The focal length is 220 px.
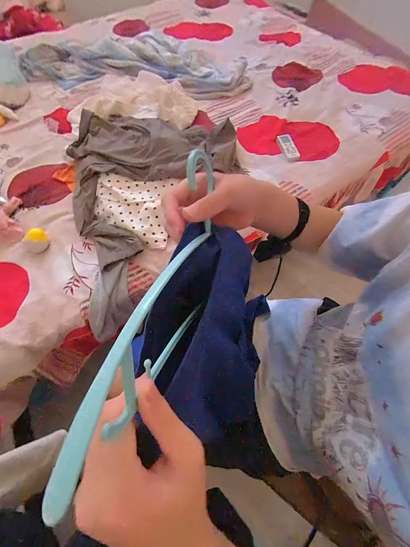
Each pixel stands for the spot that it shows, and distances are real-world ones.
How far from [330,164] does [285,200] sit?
2.133 feet

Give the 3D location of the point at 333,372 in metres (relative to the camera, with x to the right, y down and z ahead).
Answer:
(0.204, 0.156, 0.353)

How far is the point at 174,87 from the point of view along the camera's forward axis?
3.079 ft

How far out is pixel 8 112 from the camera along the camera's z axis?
0.94 m

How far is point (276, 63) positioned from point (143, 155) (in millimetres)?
940

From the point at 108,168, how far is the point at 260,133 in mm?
586

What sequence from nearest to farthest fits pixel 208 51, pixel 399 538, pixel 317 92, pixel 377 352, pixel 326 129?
pixel 399 538 → pixel 377 352 → pixel 326 129 → pixel 317 92 → pixel 208 51

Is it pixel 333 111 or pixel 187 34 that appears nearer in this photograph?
pixel 333 111

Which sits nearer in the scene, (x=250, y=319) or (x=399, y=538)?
(x=399, y=538)

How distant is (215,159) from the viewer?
756mm

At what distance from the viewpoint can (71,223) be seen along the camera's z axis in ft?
2.33

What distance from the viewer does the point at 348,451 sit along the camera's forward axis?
0.886 feet

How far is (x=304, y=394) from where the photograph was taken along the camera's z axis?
0.37 meters

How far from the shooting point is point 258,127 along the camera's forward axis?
34.85 inches

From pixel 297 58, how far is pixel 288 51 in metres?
0.07

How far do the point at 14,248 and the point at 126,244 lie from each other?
1.109ft

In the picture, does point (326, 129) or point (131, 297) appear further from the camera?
point (326, 129)

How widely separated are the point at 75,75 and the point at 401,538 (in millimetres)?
1747

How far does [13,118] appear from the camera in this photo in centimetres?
96.2

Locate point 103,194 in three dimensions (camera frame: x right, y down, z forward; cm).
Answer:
(-30.2, -23.5, 66.1)

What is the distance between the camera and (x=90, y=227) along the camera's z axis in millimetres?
659

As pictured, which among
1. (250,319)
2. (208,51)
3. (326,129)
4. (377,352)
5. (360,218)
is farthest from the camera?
(208,51)

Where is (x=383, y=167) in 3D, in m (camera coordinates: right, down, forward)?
(0.705, -0.419, 0.879)
